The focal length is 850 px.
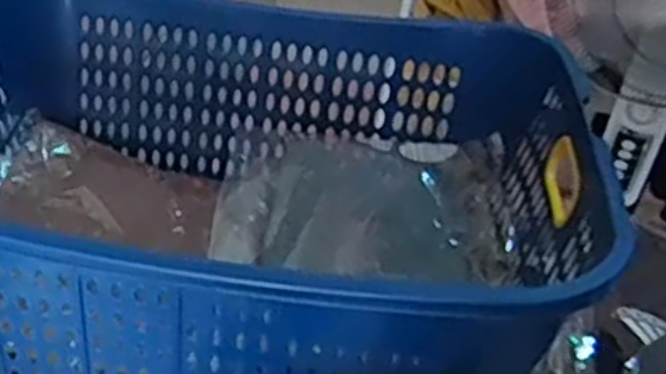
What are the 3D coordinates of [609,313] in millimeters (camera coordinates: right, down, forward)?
(238, 112, 773)

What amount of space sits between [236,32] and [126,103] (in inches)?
5.67

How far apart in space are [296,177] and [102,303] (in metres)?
0.311

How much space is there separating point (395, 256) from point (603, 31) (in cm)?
87.4

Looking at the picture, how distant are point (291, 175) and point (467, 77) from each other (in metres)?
0.227

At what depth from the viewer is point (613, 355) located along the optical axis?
28.95 inches

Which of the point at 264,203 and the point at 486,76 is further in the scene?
the point at 486,76

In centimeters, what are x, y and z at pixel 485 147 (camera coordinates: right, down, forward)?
(14.7, -3.8, 86.7)

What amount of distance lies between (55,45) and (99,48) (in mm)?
46

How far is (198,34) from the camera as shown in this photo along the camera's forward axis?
2.844 feet

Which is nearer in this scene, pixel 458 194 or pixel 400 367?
pixel 400 367

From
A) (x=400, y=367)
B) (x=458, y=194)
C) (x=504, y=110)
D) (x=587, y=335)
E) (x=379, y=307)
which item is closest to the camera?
(x=379, y=307)

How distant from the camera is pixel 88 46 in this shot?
0.869 metres

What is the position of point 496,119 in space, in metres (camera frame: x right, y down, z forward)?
(0.172, -0.071, 0.948)

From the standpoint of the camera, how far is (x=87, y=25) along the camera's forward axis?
0.860 meters

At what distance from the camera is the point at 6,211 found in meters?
0.792

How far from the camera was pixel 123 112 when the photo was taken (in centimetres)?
90.4

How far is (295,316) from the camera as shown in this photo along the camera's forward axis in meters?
0.535

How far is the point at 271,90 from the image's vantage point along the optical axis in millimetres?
891

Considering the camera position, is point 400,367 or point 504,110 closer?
point 400,367

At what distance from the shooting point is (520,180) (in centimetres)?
81.3

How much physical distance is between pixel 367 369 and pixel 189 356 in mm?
123

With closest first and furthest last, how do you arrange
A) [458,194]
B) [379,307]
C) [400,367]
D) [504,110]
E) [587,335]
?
[379,307] < [400,367] < [587,335] < [458,194] < [504,110]
